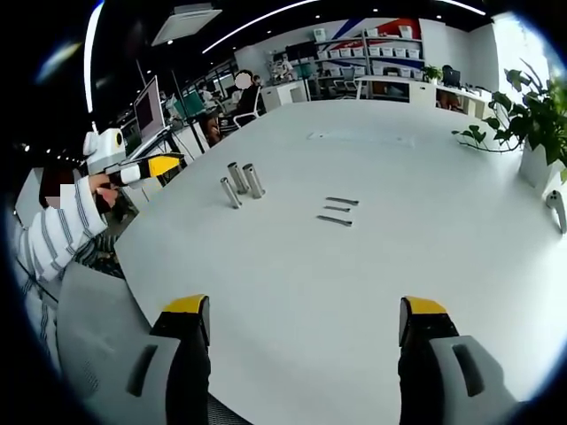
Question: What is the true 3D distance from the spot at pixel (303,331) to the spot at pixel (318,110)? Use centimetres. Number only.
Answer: 85.9

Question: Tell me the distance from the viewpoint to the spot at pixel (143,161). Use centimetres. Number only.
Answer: 19.6

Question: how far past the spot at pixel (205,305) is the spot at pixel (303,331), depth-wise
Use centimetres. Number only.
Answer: 9.4

